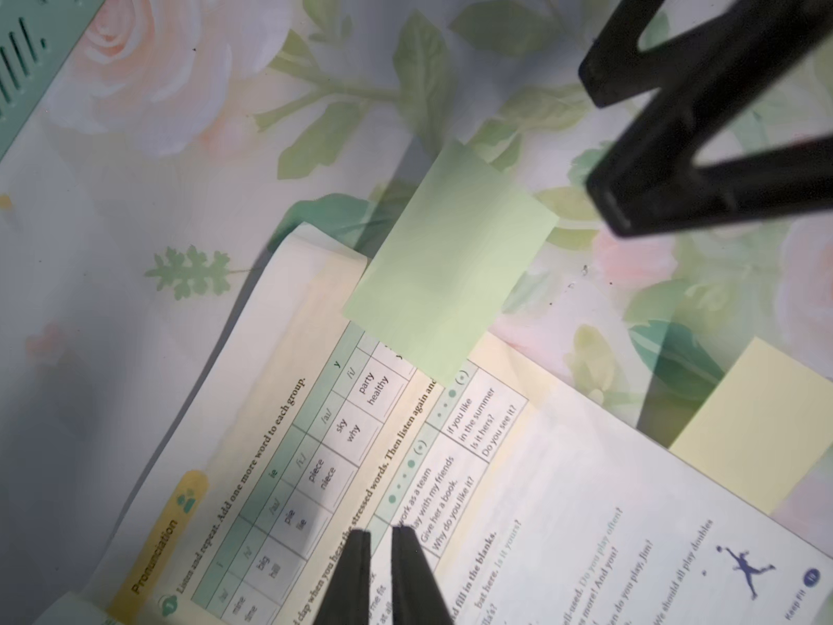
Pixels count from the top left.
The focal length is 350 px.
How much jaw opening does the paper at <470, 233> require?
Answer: 2.2 inches
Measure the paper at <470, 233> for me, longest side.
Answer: 3.4 inches
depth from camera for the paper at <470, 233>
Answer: 6.0 inches
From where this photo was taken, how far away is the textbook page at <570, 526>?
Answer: 5.6 inches
